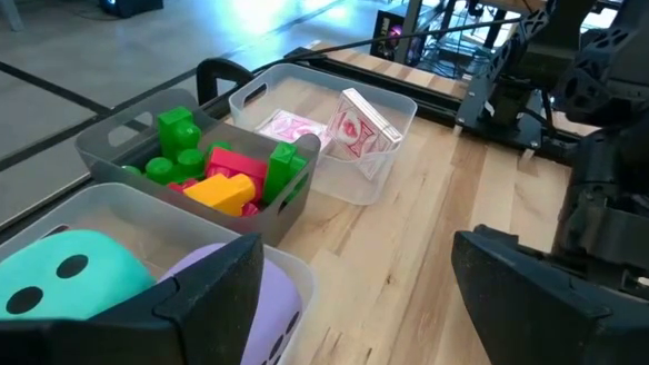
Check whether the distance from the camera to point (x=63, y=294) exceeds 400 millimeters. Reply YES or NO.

NO

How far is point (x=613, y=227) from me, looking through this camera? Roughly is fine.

approx. 224 millimeters

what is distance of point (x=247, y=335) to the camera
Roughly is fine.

approx. 91 millimeters

